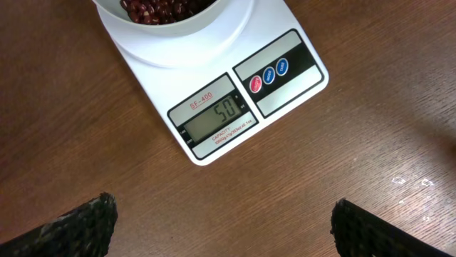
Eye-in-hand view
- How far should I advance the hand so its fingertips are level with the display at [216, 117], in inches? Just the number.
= 5.0
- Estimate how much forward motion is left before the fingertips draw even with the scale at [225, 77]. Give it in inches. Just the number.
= 5.5
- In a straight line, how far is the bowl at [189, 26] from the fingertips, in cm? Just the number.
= 13.1
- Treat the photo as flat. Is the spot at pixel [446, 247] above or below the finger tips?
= below
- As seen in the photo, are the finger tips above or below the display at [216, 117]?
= below
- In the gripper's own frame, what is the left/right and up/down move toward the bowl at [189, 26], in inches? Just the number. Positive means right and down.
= [-1.1, -2.6]
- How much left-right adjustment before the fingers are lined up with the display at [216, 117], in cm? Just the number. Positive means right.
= -1.1
